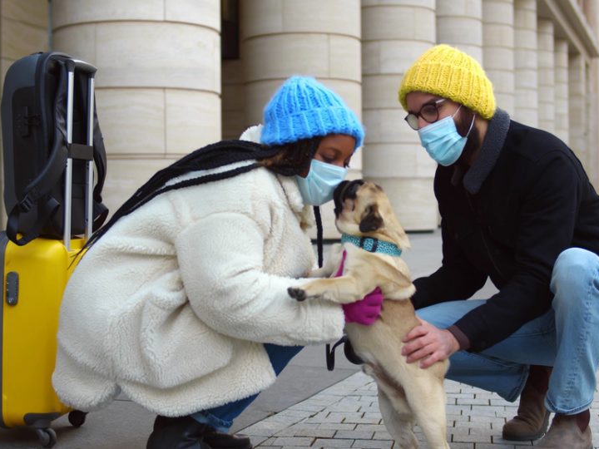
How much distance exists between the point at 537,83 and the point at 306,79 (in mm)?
30037

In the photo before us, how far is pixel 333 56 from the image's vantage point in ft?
49.8

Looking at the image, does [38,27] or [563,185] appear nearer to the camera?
[563,185]

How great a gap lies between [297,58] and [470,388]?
1077 cm

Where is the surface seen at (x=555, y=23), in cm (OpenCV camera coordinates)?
(1117, -877, 3702)

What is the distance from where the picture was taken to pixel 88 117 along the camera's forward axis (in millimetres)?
4202

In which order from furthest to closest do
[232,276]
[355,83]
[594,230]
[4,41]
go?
[355,83] → [4,41] → [594,230] → [232,276]

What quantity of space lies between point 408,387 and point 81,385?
1278 millimetres

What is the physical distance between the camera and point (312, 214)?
3557 millimetres

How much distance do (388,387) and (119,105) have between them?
8453mm

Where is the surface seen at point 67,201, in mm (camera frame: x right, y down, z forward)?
(-1092, -108, 3985)

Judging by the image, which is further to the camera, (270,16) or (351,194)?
(270,16)

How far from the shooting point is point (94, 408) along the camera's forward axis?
3352 millimetres

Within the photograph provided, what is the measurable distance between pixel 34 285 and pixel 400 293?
1.66m

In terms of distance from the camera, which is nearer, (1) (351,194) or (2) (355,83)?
(1) (351,194)

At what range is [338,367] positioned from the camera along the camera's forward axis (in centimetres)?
593

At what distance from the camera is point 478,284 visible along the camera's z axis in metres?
4.21

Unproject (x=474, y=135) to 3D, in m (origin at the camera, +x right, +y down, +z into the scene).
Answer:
(0.77, -0.39, 3.73)

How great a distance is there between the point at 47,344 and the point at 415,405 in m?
1.67

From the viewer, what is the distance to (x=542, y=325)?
12.2 feet

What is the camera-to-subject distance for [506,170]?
12.1 feet

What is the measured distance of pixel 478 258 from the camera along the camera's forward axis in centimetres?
393

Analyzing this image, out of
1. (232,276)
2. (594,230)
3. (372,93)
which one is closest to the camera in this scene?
(232,276)
